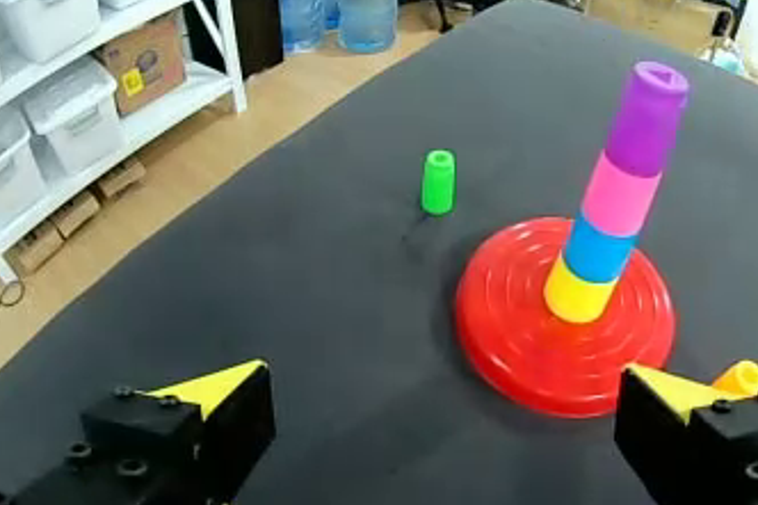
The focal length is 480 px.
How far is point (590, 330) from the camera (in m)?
0.322
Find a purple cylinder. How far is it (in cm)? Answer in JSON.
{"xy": [656, 92], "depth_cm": 21.6}
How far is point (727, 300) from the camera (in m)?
0.377
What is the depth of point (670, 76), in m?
0.220
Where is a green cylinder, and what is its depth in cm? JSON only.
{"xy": [437, 186], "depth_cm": 41.3}
